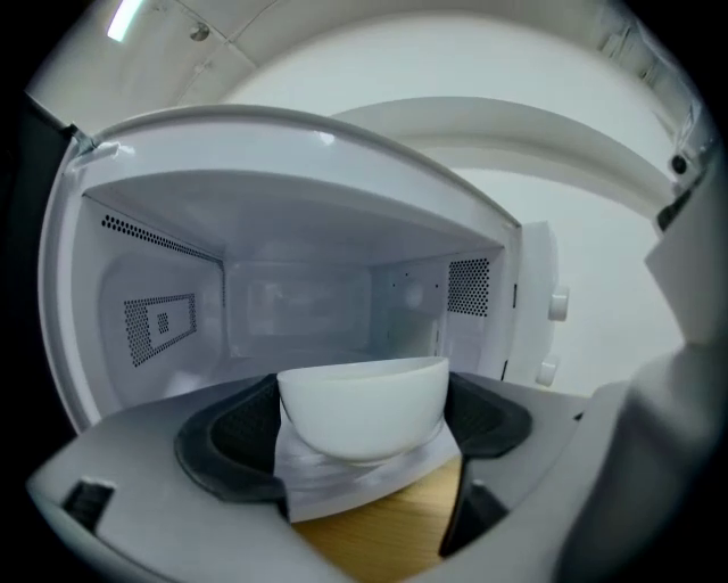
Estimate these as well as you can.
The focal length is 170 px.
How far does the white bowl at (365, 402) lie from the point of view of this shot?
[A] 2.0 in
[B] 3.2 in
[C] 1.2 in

A

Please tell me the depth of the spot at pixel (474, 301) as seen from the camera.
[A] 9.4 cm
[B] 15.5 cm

B

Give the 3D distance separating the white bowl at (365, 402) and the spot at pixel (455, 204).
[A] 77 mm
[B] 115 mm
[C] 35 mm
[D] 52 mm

B

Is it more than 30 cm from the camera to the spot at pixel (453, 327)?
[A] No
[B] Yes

A

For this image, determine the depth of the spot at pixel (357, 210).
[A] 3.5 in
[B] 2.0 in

A

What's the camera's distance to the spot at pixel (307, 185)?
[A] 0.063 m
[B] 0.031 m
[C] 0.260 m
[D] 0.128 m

A

